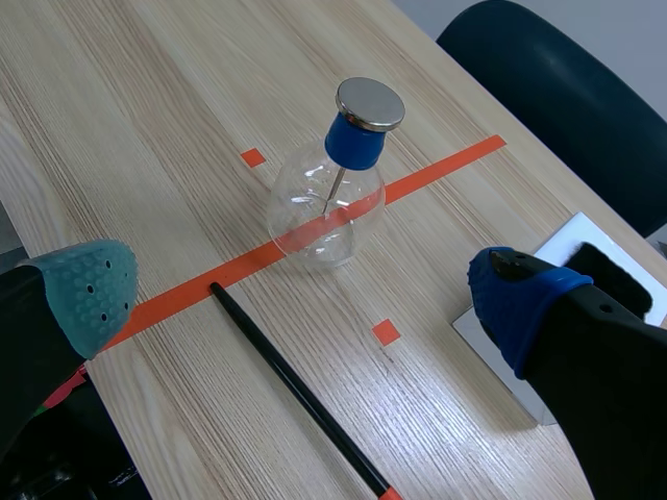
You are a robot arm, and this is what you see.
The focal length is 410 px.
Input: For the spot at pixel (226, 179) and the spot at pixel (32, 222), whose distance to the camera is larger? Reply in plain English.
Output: Comparing the spot at pixel (32, 222) and the spot at pixel (226, 179), the more distant object is the spot at pixel (226, 179).
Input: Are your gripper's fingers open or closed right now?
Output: My gripper is open, with its two fingers spread wide apart.
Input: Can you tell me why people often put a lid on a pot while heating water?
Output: A lid keeps heat and steam in, so the water boils sooner.
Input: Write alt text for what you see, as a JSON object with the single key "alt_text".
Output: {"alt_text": "A clear glass vessel with a blue neck and a shiny round top on a wooden table, near a black stick."}
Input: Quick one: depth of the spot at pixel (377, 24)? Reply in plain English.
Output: From the viewpoint of this photo, the spot at pixel (377, 24) is 60.8 cm away.
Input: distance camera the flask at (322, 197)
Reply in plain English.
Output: In camera coordinates, the flask at (322, 197) has a depth of 30.1 cm.
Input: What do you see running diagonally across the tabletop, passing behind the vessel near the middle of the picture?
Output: A strip of orange-red tape
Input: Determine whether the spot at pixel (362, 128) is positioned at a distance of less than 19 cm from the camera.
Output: Nope
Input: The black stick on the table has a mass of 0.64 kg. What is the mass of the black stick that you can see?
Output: The black stick has a mass of 0.64 kg.
